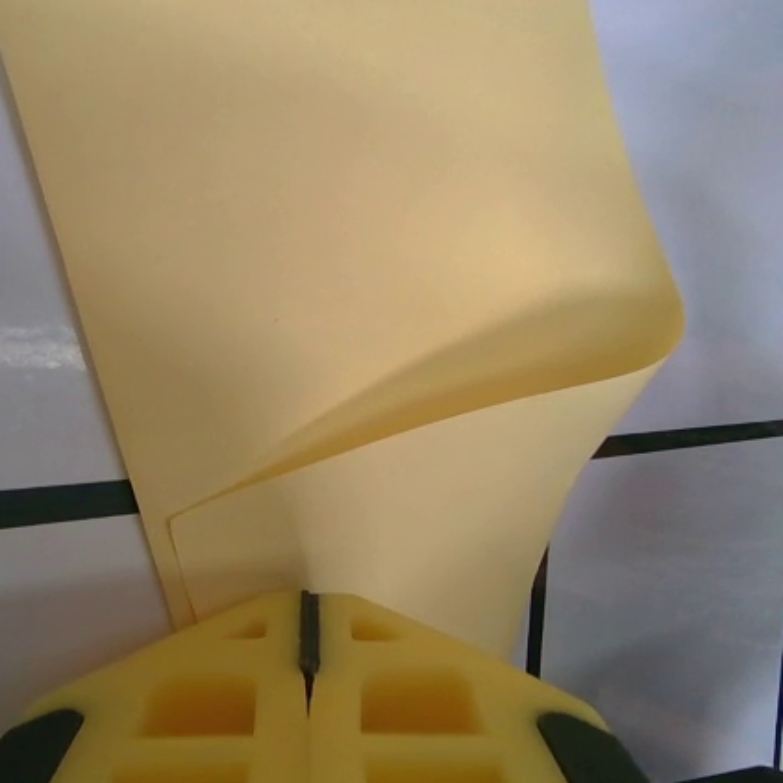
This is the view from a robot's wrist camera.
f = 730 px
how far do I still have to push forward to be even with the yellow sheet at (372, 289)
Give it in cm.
Around 2.5 centimetres to go.
